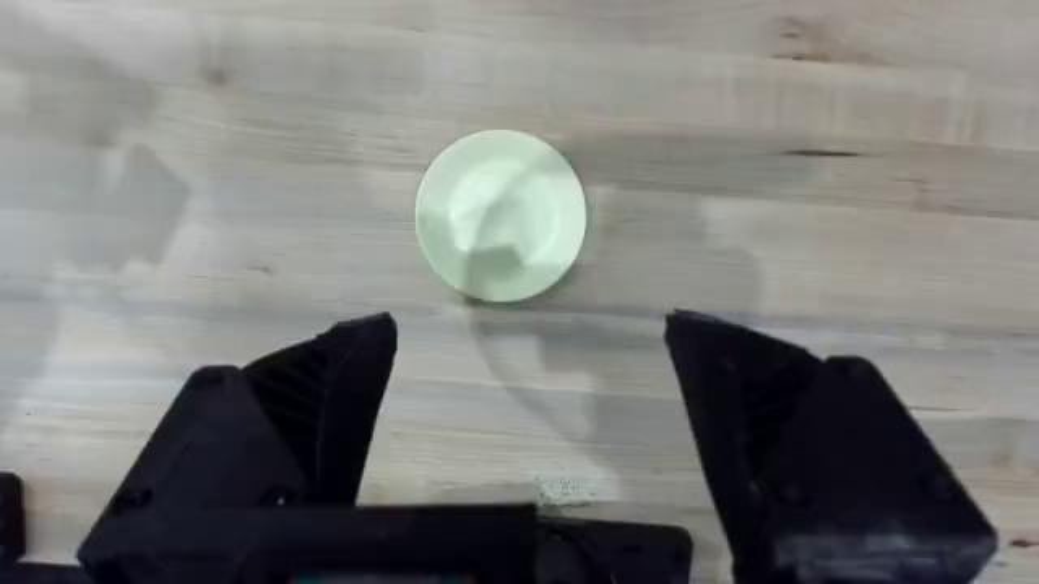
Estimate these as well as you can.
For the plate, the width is 11.5cm.
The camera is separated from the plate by 39.9cm.
